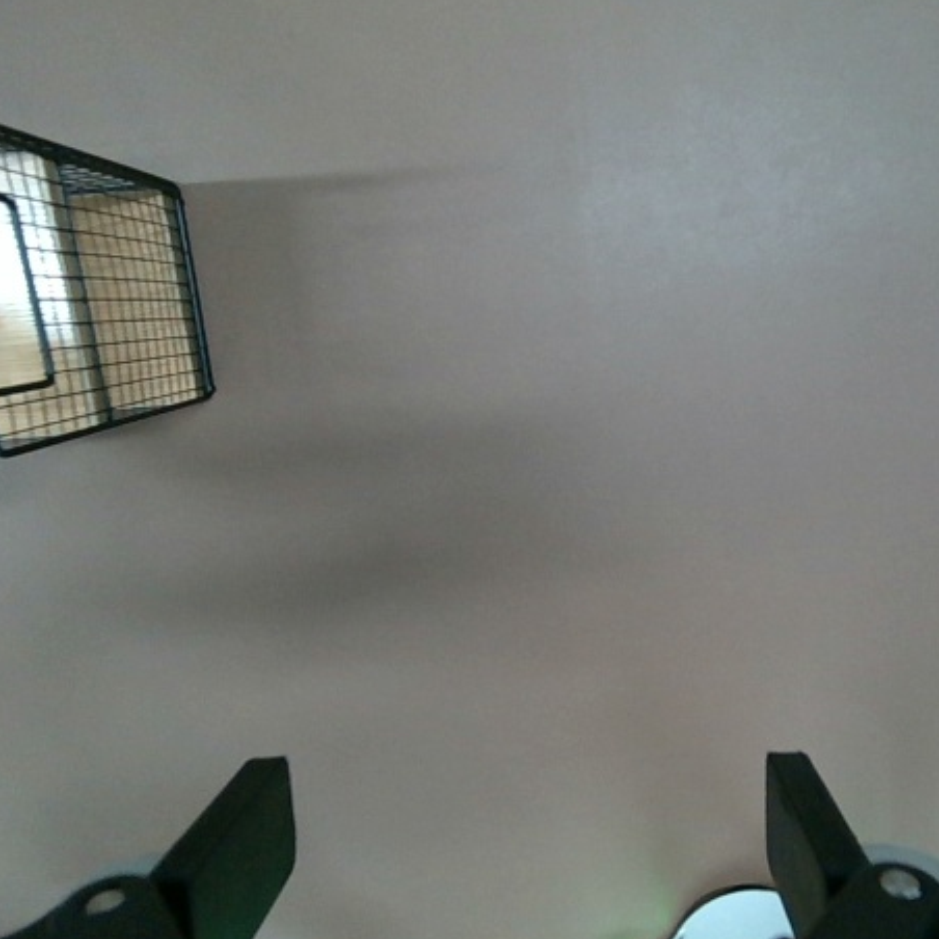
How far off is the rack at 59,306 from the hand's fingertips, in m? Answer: ~0.418m.
